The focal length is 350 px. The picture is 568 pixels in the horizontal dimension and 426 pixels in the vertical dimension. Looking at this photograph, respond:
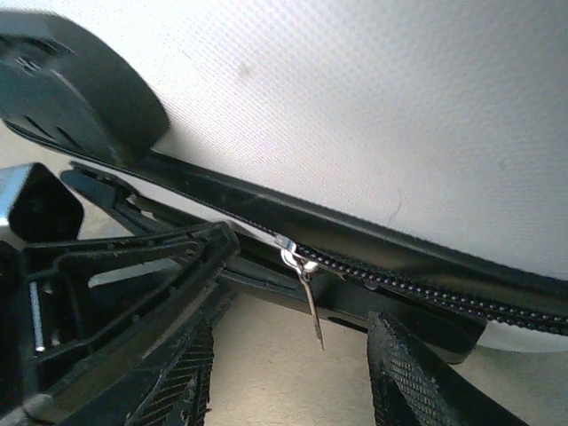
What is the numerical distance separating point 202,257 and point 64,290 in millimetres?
49

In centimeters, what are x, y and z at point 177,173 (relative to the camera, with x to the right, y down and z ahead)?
(-3.7, -1.3, 12.1)

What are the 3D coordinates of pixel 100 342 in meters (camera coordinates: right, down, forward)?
(-0.056, 0.040, 0.106)

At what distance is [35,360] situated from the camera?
99 mm

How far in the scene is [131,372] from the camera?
6.3 centimetres

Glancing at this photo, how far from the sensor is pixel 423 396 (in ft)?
0.188

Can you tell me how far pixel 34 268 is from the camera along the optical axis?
0.124 meters

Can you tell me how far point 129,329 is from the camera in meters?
0.109

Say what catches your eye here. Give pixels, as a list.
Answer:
- rounded black fitting [75, 89]

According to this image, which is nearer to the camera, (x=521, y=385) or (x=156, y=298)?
(x=156, y=298)

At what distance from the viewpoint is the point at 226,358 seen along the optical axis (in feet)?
0.612

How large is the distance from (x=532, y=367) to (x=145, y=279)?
0.562 ft

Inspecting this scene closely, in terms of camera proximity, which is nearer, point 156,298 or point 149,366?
point 149,366

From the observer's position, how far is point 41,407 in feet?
0.306

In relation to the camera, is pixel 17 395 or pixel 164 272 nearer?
pixel 17 395

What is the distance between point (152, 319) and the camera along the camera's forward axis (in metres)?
0.112

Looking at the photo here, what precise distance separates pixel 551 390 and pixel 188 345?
0.506ft
